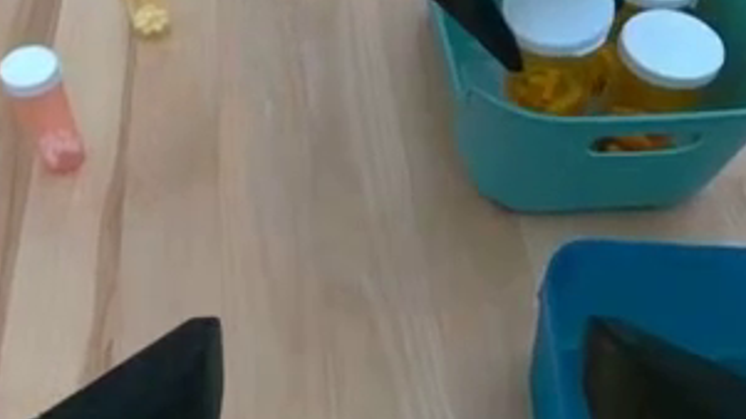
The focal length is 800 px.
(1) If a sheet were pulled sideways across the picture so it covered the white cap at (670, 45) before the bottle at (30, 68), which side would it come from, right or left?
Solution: Right
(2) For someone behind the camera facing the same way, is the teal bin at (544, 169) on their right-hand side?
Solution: Yes
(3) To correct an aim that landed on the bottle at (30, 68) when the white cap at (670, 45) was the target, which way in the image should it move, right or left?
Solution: Right
